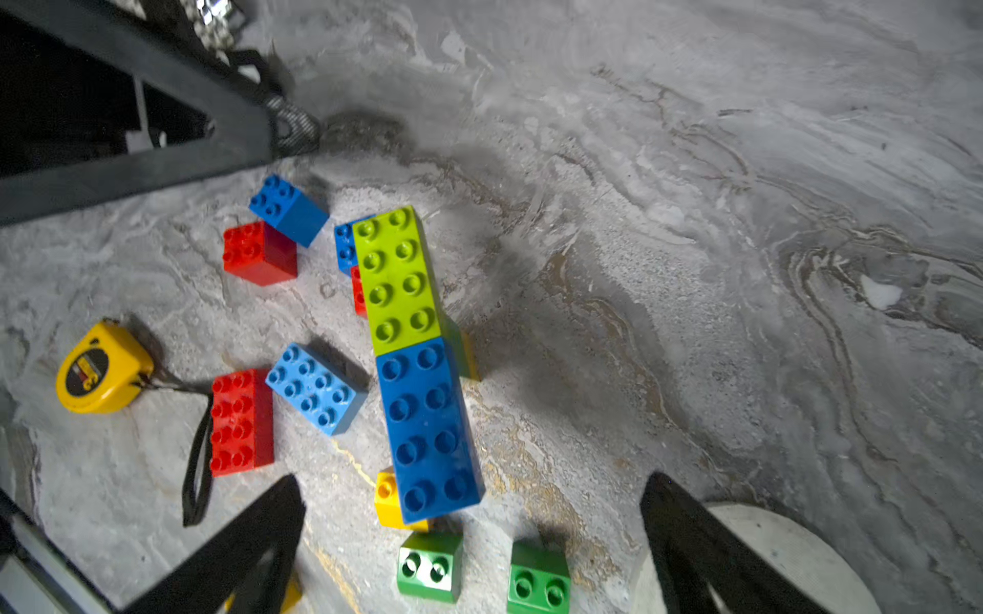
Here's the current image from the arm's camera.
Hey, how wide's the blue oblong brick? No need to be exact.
0.03 meters

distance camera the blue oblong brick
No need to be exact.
0.14 meters

